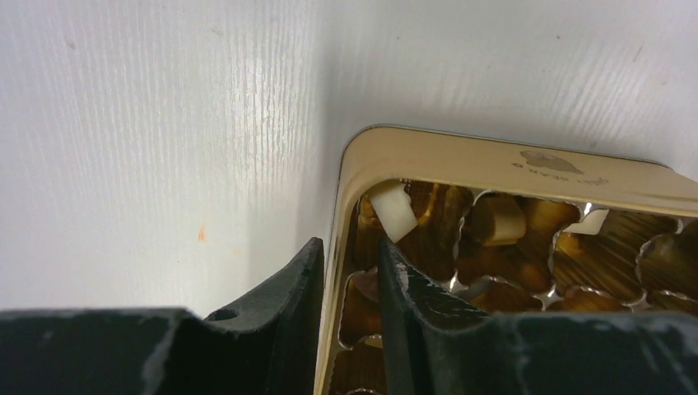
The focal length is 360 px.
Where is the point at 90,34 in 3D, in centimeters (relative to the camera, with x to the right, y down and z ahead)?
(-11.0, -6.8, 14.7)

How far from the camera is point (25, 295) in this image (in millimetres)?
208

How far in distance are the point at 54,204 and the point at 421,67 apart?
0.196m

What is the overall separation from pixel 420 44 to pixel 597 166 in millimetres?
96

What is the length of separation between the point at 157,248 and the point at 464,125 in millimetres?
175

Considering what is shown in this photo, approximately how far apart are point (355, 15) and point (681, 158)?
0.180m

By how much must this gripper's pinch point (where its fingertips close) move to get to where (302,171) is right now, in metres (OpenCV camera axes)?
(-0.024, -0.032, 0.028)

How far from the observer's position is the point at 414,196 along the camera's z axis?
15.6cm

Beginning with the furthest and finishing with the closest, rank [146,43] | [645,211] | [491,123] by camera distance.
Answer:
[491,123]
[146,43]
[645,211]

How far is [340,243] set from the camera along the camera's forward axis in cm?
12.4

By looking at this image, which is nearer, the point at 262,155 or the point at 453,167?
the point at 453,167

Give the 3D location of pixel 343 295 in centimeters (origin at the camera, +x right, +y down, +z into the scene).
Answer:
(-0.4, 3.8, 13.9)

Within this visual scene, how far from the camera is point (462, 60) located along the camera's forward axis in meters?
0.156

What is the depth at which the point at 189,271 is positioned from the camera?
8.00 inches

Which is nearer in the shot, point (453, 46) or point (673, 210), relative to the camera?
point (673, 210)

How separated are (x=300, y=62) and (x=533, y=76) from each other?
0.344 feet

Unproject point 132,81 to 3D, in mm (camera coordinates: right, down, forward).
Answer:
(-98, -52, 155)

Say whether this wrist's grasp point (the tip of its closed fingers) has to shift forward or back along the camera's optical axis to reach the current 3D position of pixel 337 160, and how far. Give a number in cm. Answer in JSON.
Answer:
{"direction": "forward", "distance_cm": 2.6}

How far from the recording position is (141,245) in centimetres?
19.4

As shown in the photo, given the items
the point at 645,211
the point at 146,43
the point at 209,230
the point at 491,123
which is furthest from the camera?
the point at 209,230

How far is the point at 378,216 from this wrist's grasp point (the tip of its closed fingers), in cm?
1.6

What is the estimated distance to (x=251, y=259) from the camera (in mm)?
201

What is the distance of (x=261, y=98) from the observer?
0.527ft

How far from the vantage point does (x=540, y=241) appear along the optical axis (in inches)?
6.26

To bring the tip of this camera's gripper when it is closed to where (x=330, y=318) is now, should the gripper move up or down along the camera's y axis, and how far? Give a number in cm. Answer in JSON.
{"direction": "down", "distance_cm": 2.9}

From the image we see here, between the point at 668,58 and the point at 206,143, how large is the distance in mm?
215

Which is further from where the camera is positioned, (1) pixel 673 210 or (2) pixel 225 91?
(2) pixel 225 91
